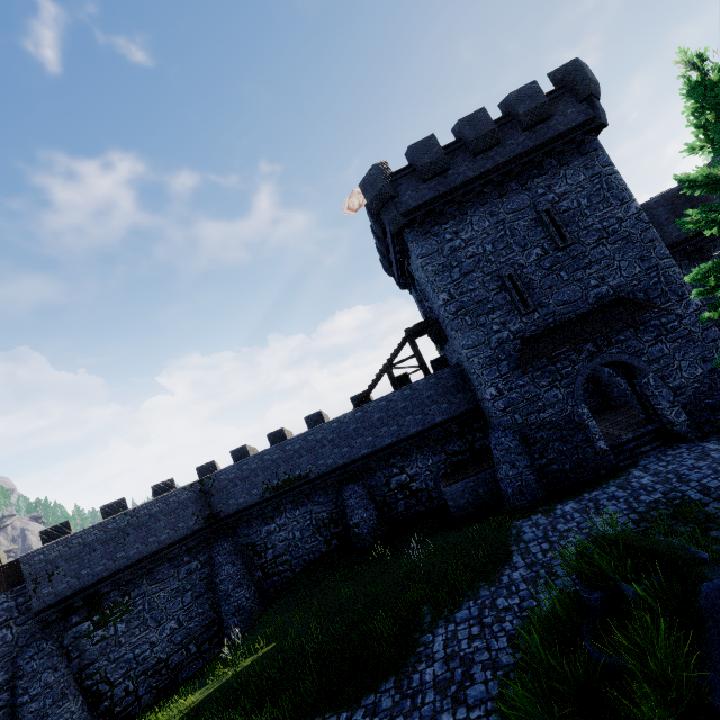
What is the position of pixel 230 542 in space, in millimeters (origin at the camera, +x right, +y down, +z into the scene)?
(-7523, 10585, 20844)

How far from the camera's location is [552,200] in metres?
16.8

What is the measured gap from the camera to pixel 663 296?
15680 millimetres

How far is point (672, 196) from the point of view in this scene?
18.2 m

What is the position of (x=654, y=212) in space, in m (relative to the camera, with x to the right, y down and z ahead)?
(14.99, -7.54, 18.34)

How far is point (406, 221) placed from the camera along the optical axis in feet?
57.1

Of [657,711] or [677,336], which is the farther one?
[677,336]

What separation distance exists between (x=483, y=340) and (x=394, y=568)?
10.5m

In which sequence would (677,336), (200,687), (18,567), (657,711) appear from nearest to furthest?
1. (657,711)
2. (200,687)
3. (677,336)
4. (18,567)

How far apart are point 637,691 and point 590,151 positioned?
1989cm

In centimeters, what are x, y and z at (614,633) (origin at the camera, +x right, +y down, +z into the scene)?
(383, 411, 541)

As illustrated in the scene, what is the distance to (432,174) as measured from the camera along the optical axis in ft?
55.9

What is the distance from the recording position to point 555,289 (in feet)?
53.8

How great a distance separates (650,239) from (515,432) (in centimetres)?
1048

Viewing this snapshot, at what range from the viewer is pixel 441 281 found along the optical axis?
17250mm

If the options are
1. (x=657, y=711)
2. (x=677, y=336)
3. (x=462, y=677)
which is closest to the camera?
(x=657, y=711)

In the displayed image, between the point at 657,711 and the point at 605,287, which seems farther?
the point at 605,287

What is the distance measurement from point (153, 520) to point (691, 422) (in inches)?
1028

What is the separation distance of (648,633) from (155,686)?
73.1ft

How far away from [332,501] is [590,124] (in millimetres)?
22808

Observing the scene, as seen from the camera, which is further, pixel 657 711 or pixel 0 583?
pixel 0 583

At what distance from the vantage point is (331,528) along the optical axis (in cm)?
2045

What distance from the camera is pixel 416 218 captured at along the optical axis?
17500mm
